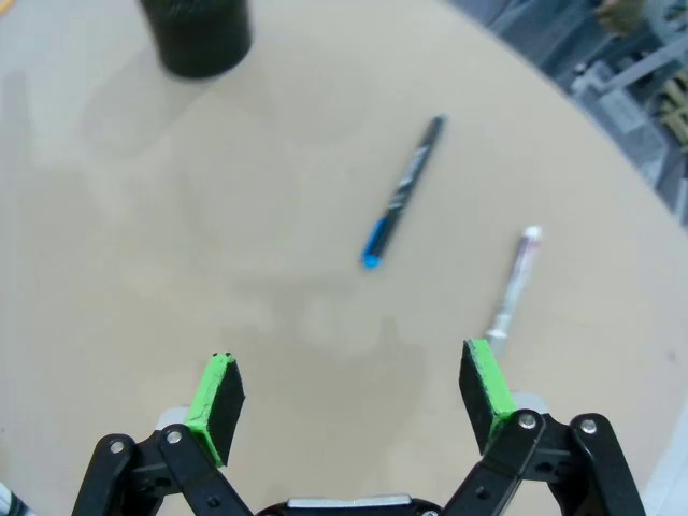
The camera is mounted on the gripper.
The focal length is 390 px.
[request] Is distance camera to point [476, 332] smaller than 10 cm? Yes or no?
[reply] No
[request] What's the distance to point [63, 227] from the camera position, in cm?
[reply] 24.0
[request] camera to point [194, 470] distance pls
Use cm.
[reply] 7.9
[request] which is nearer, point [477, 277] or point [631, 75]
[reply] point [477, 277]
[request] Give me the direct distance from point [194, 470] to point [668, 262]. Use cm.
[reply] 47.1
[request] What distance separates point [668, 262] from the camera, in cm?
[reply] 32.7
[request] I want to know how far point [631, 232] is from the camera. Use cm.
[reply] 31.9
